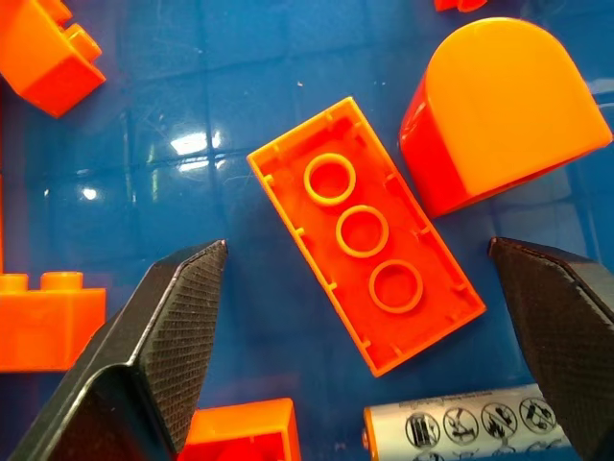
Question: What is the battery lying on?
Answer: The battery is lying on a shiny blue surface.

Question: From this vantage point, how far off is the surface at <343, 404>? (Unit: mm) Format: JSON
Answer: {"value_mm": 103}

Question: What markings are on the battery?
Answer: The battery has a row of small round black warning symbols on it.

Question: Tell me which of the surface at <116, 339> and the upturned brick located at <366, 236> is more distant from the lens. Format: JSON
Answer: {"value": "upturned brick located at <366, 236>"}

Question: Tell me the distance from the viewpoint to the surface at <17, 271>. (Unit: mm) Format: JSON
Answer: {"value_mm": 115}

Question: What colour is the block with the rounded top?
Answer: The block with the rounded top is orange.

Question: What's the z-distance of the surface at <40, 31> from the camera? (Unit: mm) Format: JSON
Answer: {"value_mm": 104}

